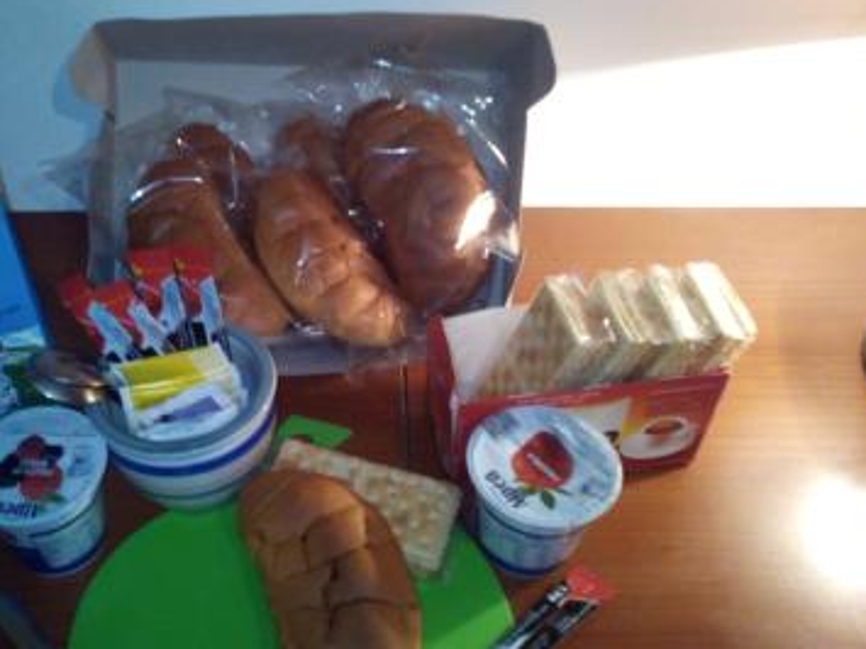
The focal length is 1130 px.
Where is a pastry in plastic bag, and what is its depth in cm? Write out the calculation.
Position in the image: (420, 201)
Edge pixels: (381, 101), (462, 303)
Apparent size = √((462 − 381)² + (303 − 101)²) = 218 px
Real size ≈ 12.6 cm
Distance from the camera = focal length × real size / apparent size = 1130 × 12.6 / 218 = 65.3 cm
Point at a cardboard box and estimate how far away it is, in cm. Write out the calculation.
Position in the image: (291, 47)
Edge pixels: (86, 96), (550, 86)
Apparent size = √((550 − 86)² + (96 − 86)²) = 464 px
Real size ≈ 28.4 cm
Distance from the camera = focal length × real size / apparent size = 1130 × 28.4 / 464 = 69.2 cm
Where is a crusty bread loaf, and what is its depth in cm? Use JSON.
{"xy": [332, 606], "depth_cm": 54.3}
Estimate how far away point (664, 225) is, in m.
0.740
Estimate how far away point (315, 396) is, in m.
0.660
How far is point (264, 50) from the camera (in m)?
0.703
